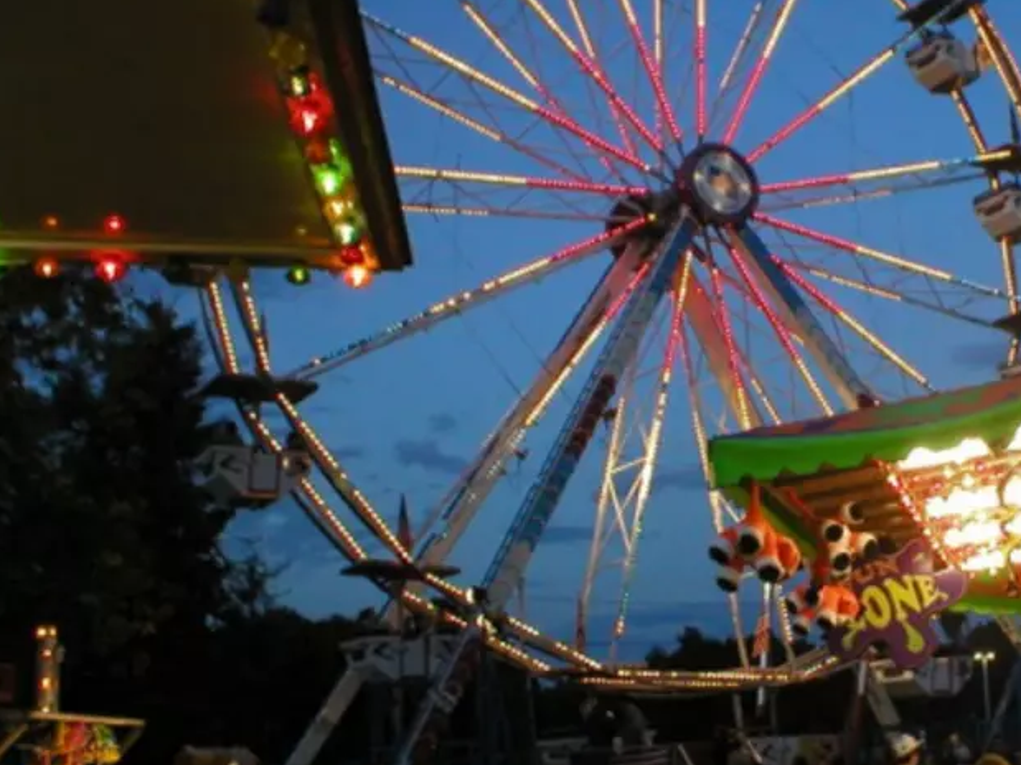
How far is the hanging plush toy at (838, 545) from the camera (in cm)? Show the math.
Edge pixels: (836, 520), (839, 577)
Real size ≈ 34.3 cm
Size in pixels = √((839 − 836)² + (577 − 520)²) = 57 px
Focal length ≈ 1620 px
Depth = focal length × real size / size in pixels = 1620 × 34.3 / 57 = 974.8 cm
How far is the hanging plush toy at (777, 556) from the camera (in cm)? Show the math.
Edge pixels: (775, 529), (775, 583)
Real size ≈ 30.8 cm
Size in pixels = 583 − 529 = 54 px
Depth = focal length × real size / size in pixels = 1620 × 30.8 / 54 = 924.0 cm
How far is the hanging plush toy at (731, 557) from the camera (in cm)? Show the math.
Edge pixels: (720, 531), (737, 591)
Real size ≈ 36.6 cm
Size in pixels = √((737 − 720)² + (591 − 531)²) = 62 px
Depth = focal length × real size / size in pixels = 1620 × 36.6 / 62 = 956.3 cm
